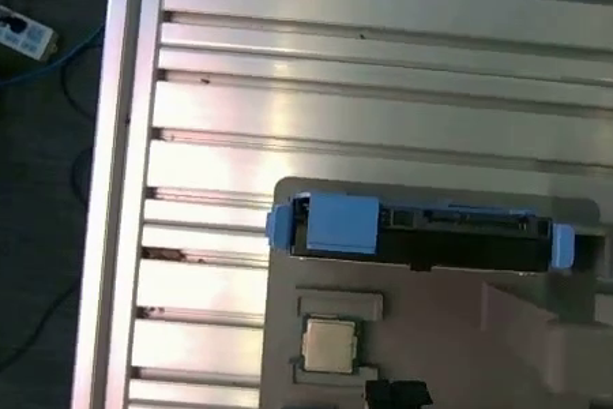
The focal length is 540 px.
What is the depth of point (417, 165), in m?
0.365
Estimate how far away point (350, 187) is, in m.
0.359
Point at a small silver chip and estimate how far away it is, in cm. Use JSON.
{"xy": [328, 346], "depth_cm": 34.1}
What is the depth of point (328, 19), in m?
0.367
